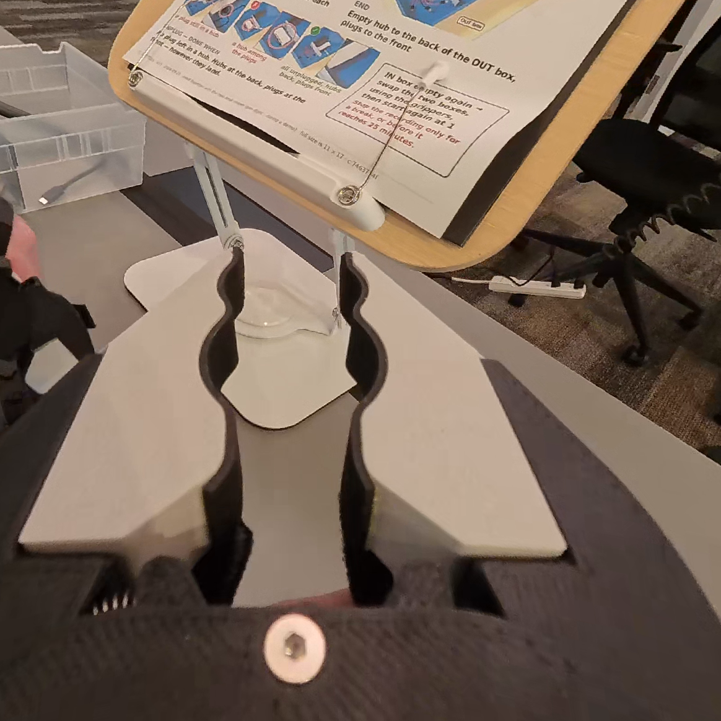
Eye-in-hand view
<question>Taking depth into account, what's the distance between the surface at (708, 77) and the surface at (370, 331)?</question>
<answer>My estimate is 201.7 cm.</answer>
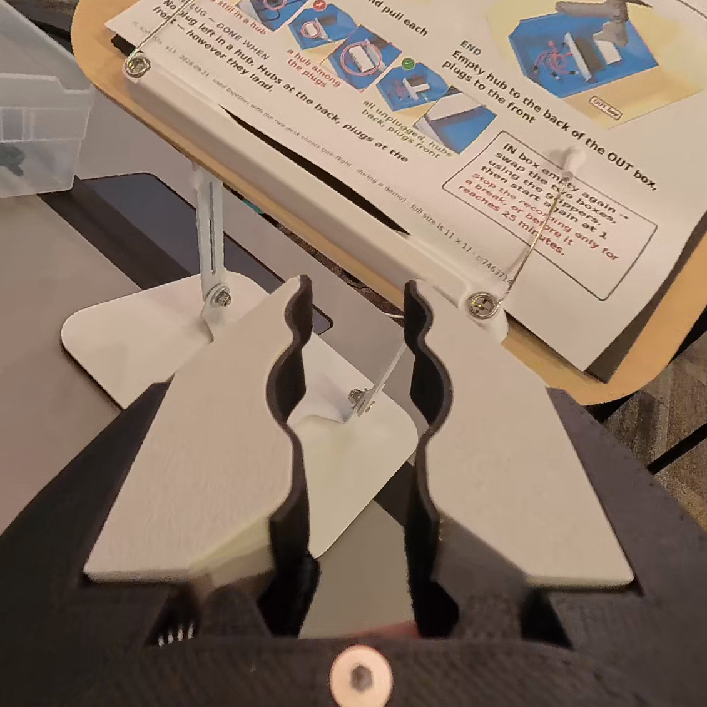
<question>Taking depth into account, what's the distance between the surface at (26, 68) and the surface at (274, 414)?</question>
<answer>My estimate is 48.8 cm.</answer>
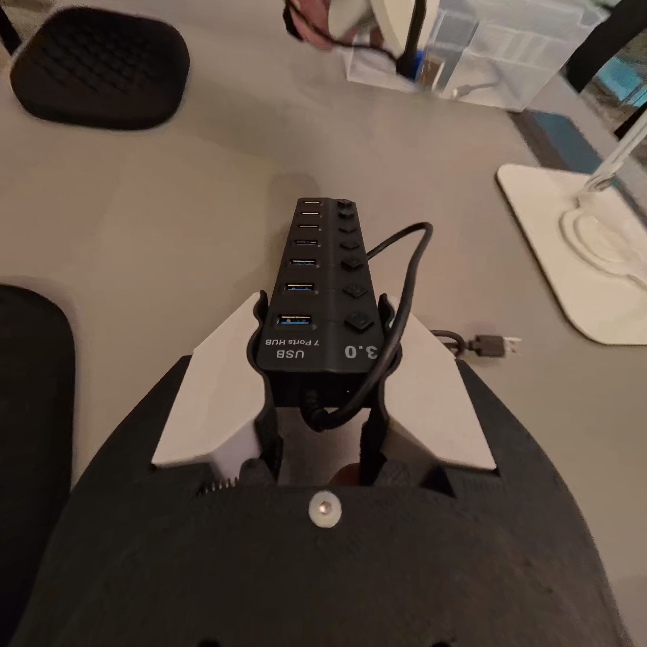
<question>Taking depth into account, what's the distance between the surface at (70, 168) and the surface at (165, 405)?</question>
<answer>My estimate is 25.5 cm.</answer>
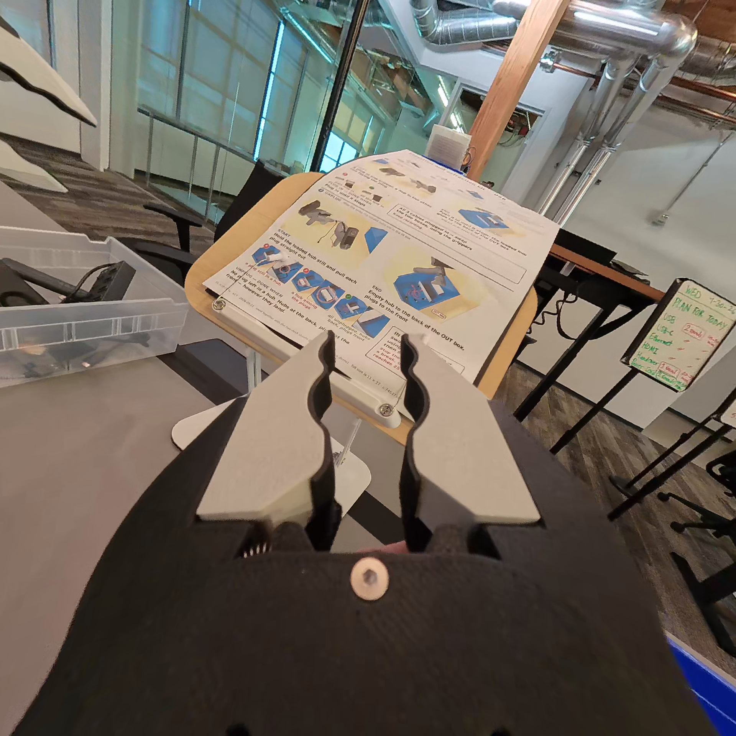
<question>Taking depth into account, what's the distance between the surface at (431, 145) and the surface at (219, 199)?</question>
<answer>My estimate is 464.9 cm.</answer>
